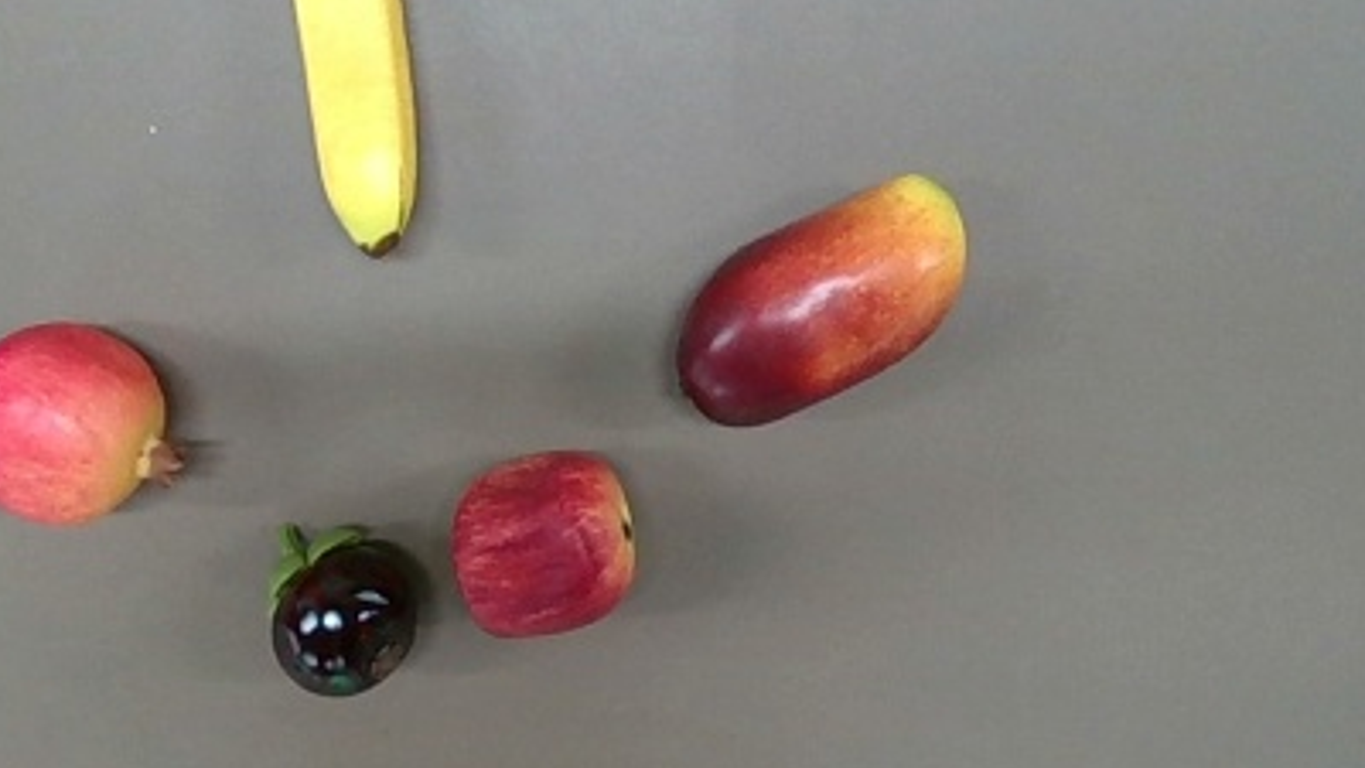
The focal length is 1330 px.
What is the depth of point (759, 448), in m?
0.547
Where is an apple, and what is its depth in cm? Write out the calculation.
Pixel: (540, 523)
Opposite edges: (452, 559), (634, 529)
Apparent size = sqrt((634 - 452)^2 + (559 - 529)^2) = 184 px
Physical size: about 7.1 cm
Distance = focal length * physical size / apparent size = 1330 * 7.1 / 184 = 51.3 cm
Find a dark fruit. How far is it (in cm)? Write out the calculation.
Pixel: (342, 588)
Opposite edges: (342, 530), (342, 694)
Apparent size = 694 - 530 = 164 px
Physical size: about 6.5 cm
Distance = focal length * physical size / apparent size = 1330 * 6.5 / 164 = 52.7 cm
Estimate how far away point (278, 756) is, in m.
0.588
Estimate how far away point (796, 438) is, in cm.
54.6
